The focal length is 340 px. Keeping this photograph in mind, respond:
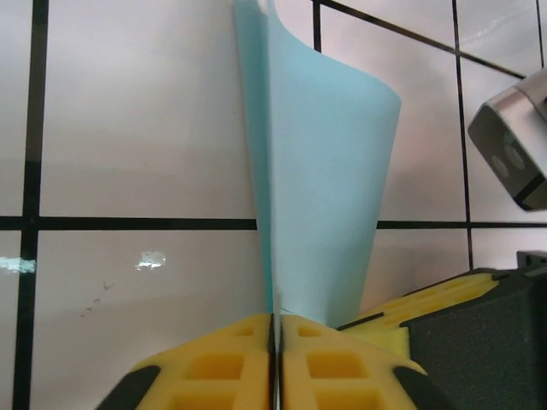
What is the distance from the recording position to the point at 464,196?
187mm

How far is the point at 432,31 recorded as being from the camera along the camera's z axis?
18.5 centimetres

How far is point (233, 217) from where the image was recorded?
12.2 centimetres

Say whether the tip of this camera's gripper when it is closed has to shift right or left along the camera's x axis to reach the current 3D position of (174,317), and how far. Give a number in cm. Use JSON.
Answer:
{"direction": "left", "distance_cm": 3.3}

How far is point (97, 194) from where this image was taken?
4.03 inches

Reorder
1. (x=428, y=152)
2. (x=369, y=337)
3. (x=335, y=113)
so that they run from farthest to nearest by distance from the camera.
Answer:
(x=428, y=152)
(x=335, y=113)
(x=369, y=337)

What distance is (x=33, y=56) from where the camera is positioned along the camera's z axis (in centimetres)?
9.8

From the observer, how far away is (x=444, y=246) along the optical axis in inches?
6.89

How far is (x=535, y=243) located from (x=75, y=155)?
0.261 meters

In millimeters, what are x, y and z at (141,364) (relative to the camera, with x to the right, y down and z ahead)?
(-26, 31, 66)

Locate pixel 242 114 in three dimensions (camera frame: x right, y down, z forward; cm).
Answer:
(-1.1, -3.5, 12.7)

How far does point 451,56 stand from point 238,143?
5.79 inches

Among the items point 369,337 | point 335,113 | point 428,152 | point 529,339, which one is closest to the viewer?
point 529,339

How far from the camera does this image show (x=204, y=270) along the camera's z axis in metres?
0.116

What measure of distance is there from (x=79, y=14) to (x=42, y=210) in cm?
6.2

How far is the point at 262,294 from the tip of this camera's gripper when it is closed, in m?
0.032

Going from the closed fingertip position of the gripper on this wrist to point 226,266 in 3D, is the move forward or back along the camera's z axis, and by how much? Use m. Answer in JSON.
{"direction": "forward", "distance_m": 0.026}

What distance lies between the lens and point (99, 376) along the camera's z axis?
99mm

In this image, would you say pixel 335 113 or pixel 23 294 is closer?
pixel 23 294

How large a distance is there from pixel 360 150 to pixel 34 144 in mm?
122

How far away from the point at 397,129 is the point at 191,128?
0.335 feet

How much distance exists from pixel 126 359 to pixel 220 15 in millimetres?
124

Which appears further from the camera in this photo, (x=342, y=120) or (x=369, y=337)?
(x=342, y=120)

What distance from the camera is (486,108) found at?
11.6 centimetres

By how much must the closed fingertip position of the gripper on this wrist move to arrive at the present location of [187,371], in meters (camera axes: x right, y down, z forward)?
(-0.017, -0.003, -0.030)

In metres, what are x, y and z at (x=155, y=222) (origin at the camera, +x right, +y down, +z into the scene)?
(-0.038, 0.005, 0.110)
